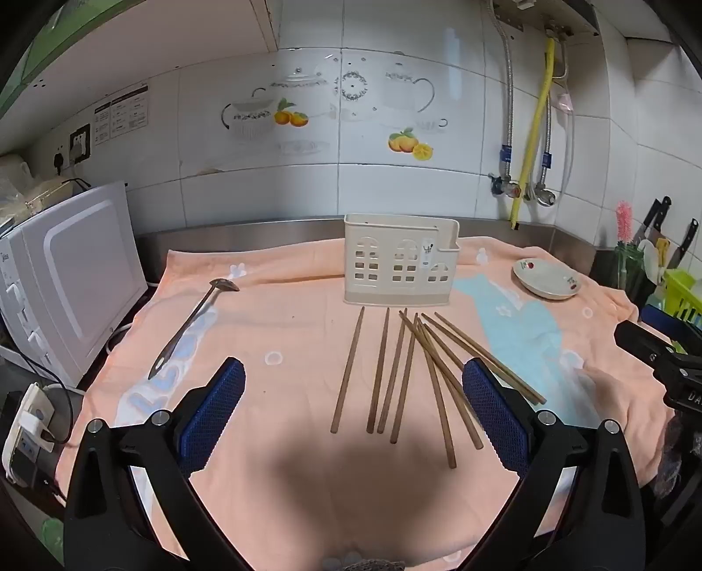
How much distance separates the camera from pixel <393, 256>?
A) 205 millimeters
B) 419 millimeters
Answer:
B)
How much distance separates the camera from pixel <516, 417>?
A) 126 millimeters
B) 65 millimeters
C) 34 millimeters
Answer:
B)
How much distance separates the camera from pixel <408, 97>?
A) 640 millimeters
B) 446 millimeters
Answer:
B)
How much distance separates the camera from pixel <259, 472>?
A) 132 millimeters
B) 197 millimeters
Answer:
B)
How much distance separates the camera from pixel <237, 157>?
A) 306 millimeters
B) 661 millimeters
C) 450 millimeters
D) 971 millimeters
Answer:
C)
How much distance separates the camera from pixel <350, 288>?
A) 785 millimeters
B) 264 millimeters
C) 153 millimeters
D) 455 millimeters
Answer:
D)
